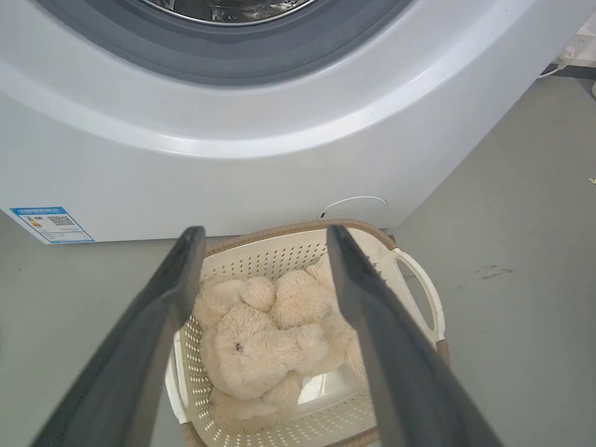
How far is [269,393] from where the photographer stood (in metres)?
0.386

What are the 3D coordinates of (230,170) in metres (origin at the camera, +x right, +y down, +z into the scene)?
(-0.083, -0.064, 0.356)

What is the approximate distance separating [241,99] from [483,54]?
0.223 metres

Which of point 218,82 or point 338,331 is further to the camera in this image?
point 338,331

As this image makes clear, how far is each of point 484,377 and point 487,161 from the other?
49.0cm

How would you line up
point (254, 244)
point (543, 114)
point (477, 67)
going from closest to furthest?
point (477, 67)
point (254, 244)
point (543, 114)

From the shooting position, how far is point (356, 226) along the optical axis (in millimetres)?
417

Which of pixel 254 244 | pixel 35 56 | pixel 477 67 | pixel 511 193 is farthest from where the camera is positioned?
pixel 511 193

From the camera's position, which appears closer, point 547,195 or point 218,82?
point 218,82

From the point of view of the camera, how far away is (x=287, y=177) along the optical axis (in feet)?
1.266

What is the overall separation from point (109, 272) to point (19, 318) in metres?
0.142

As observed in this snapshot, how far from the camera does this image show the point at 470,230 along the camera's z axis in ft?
2.107

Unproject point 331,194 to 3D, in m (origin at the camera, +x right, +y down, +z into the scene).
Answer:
(0.045, -0.042, 0.433)

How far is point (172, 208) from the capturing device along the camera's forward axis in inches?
16.26

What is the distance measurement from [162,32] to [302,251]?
1.022 ft

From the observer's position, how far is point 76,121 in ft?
0.879

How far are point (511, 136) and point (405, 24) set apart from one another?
0.724m

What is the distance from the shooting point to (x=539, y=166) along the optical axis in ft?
2.514

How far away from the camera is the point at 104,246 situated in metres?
0.492

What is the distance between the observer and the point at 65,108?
260mm

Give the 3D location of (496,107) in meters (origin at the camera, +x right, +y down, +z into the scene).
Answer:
(0.211, -0.123, 0.327)

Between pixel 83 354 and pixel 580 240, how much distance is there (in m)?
0.969

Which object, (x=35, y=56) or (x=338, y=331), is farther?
(x=338, y=331)
